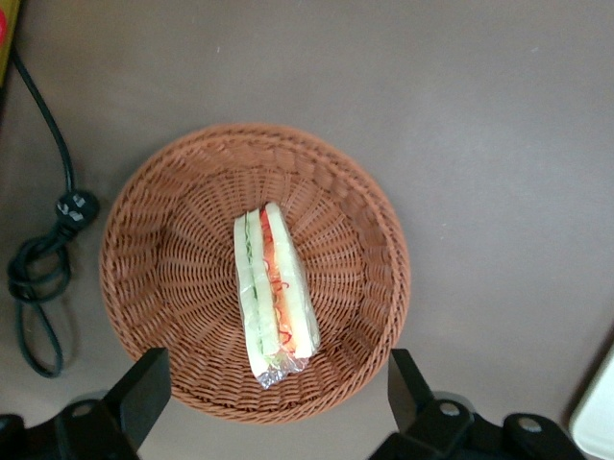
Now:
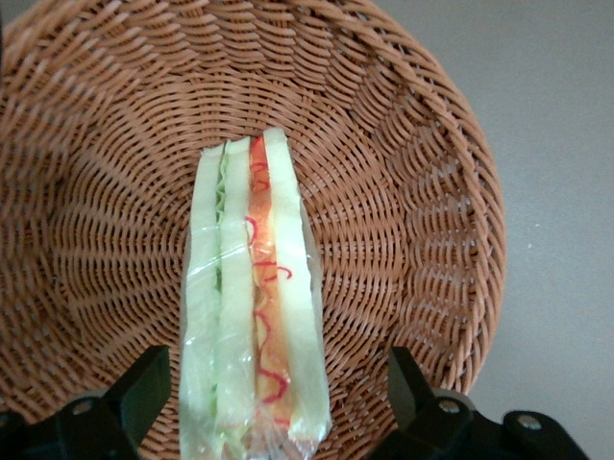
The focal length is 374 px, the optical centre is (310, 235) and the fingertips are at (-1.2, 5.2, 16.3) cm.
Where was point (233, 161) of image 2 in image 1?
[252, 226]
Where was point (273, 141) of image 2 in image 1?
[271, 212]
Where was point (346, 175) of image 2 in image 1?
[317, 217]
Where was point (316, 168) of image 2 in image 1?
[299, 217]
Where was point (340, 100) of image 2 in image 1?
[307, 175]
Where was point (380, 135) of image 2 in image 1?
[333, 192]
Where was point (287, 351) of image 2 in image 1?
[290, 321]
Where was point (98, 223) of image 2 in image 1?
[183, 266]
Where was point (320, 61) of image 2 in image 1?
[290, 160]
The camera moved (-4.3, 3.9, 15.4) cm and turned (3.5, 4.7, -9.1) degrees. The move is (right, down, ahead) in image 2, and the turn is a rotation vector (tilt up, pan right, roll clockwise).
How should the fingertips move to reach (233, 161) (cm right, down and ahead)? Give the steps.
Match in image 1: (252, 226)
Lens distortion: small
With the camera's turn undone = (252, 226) rotated by (-3.5, -4.7, 9.1) degrees = (221, 237)
Shift in y = 237 − 161 = 76 px
Pixels from centre = 237 − 235 = 2 px
Depth = (focal length × move down − pixels from centre × move ahead) ÷ shift = (374 × 3.9 − 2 × 15.4) ÷ 76 = (1458.6 − 30.8) ÷ 76 = 1427.8 ÷ 76 = 18.8 cm
Right of the camera = (x − centre x) × depth ÷ focal length = (233 − 310) × 18.8 ÷ 374 = -3.9 cm
Down from the camera = (y − centre y) × depth ÷ focal length = (161 − 235) × 18.8 ÷ 374 = -3.7 cm
From the fingertips = (right, down, depth) − fingertips = (-3.9, -3.7, 18.8) − (-1.2, 5.2, 16.3) = (-2.7, -8.9, 2.5) cm
Would closing now pinch that exact spot? no
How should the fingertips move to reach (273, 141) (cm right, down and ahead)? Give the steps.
Match in image 1: (271, 212)
Lens distortion: small
With the camera's turn undone = (271, 212) rotated by (-3.5, -4.7, 9.1) degrees = (242, 226)
Shift in y = 226 − 141 = 85 px
Pixels from centre = 226 − 235 = -9 px
Depth = (focal length × move down − pixels from centre × move ahead) ÷ shift = (374 × 3.9 − (-9) × 15.4) ÷ 85 = (1458.6 − (-138.6)) ÷ 85 = 1597.2 ÷ 85 = 18.8 cm
Right of the camera = (x − centre x) × depth ÷ focal length = (273 − 310) × 18.8 ÷ 374 = -1.9 cm
Down from the camera = (y − centre y) × depth ÷ focal length = (141 − 235) × 18.8 ÷ 374 = -4.7 cm
From the fingertips = (right, down, depth) − fingertips = (-1.9, -4.7, 18.8) − (-1.2, 5.2, 16.3) = (-0.7, -9.9, 2.5) cm
Would closing now pinch that exact spot? no
